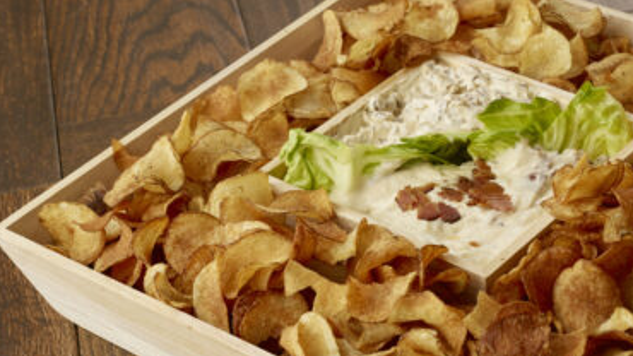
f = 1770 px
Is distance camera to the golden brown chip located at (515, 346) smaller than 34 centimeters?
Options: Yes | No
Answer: No
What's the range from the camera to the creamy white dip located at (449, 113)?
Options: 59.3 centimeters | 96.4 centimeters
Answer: 96.4 centimeters
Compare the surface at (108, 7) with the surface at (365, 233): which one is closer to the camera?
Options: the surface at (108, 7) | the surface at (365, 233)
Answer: the surface at (365, 233)
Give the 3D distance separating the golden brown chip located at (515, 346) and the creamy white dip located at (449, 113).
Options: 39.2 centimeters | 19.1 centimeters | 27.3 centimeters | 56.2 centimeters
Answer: 19.1 centimeters
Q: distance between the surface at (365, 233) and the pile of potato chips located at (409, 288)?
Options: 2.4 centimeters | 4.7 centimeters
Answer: 4.7 centimeters
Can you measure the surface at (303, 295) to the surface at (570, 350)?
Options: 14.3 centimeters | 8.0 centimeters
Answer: 14.3 centimeters
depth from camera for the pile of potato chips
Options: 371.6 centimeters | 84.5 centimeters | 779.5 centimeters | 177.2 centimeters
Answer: 84.5 centimeters
